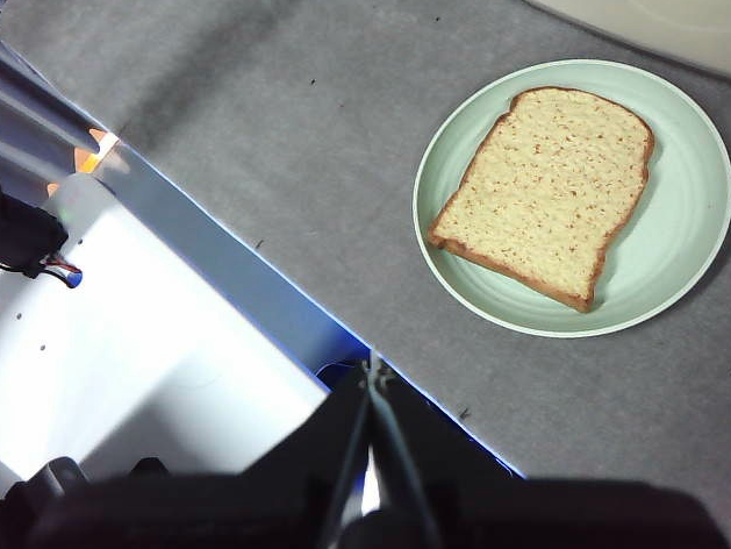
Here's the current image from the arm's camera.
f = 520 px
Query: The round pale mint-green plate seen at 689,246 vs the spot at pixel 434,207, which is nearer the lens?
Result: the round pale mint-green plate seen at 689,246
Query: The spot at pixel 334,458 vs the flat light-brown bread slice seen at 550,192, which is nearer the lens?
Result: the spot at pixel 334,458
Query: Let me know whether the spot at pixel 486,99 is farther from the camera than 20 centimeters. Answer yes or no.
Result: yes
